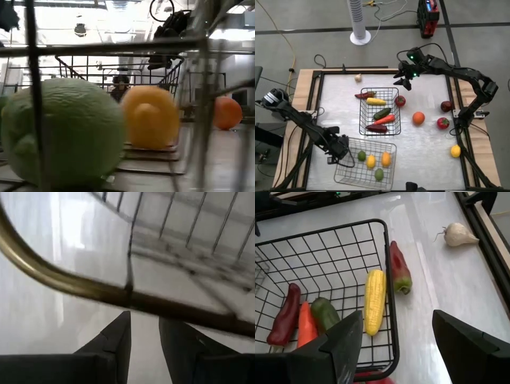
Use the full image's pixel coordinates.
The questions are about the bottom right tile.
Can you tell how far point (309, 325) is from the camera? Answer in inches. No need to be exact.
12 in

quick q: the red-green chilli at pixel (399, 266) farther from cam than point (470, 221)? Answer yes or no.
no

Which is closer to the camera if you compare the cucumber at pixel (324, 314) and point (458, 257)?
the cucumber at pixel (324, 314)

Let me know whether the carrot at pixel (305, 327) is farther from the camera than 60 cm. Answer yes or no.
no

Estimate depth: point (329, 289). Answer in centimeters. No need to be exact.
37 cm

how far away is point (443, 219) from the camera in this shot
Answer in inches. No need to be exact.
16 in

